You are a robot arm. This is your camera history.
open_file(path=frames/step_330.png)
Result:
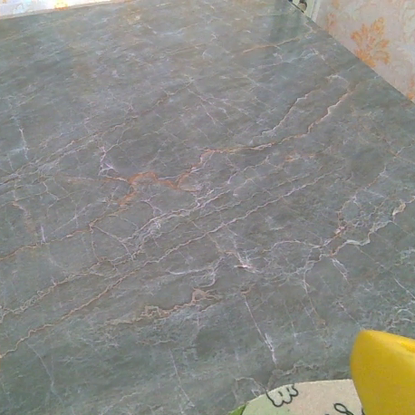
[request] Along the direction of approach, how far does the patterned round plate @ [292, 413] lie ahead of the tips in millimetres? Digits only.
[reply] 17
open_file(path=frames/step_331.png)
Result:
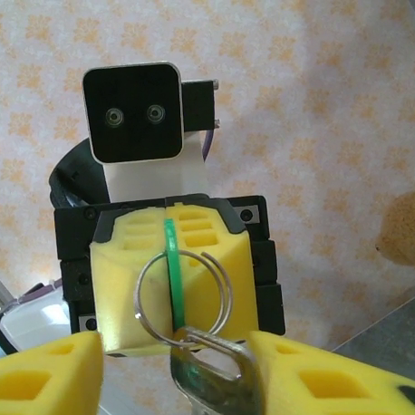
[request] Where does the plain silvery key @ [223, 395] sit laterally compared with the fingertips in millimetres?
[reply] 11 right
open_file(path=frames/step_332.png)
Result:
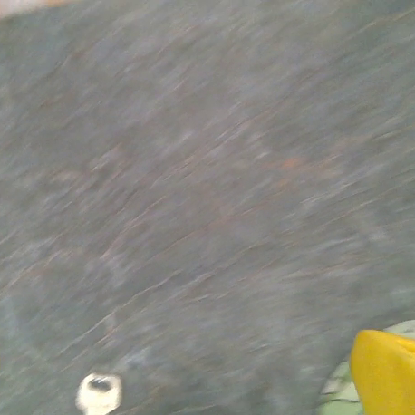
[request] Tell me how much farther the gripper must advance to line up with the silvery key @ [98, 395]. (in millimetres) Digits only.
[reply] 79
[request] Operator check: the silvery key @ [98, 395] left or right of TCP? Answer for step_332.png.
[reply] left
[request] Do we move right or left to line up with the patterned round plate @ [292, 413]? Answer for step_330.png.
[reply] right
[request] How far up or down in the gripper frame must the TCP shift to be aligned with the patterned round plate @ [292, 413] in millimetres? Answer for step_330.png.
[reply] 52 down
